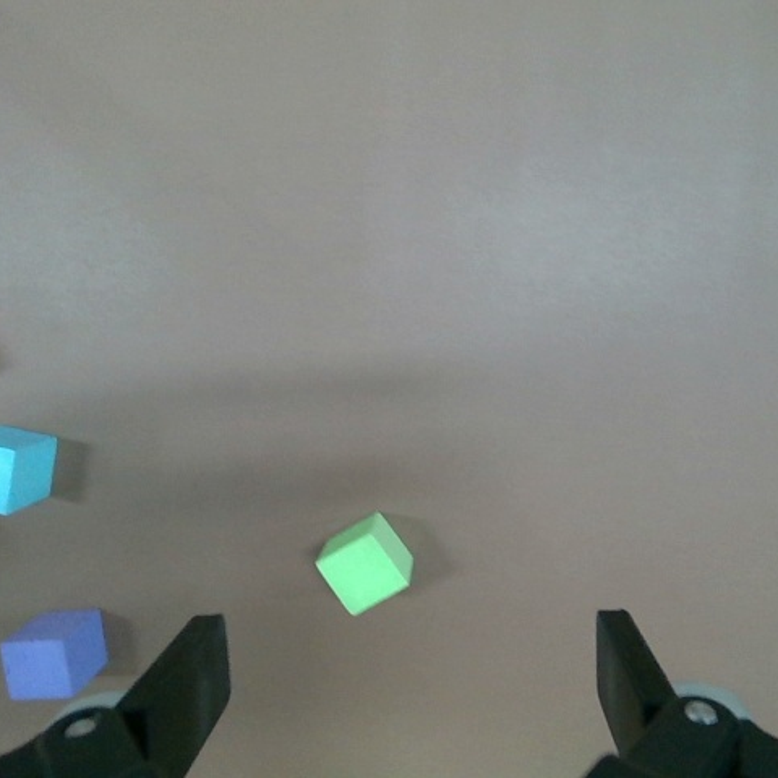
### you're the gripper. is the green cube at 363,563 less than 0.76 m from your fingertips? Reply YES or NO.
YES

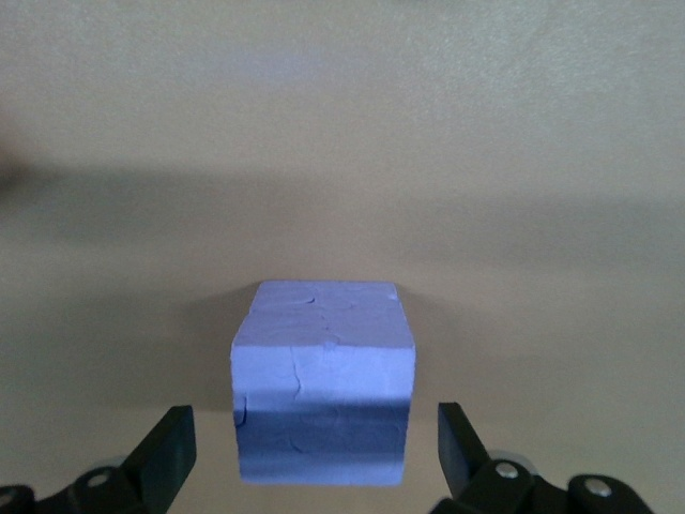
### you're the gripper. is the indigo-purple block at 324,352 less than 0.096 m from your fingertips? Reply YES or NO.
YES

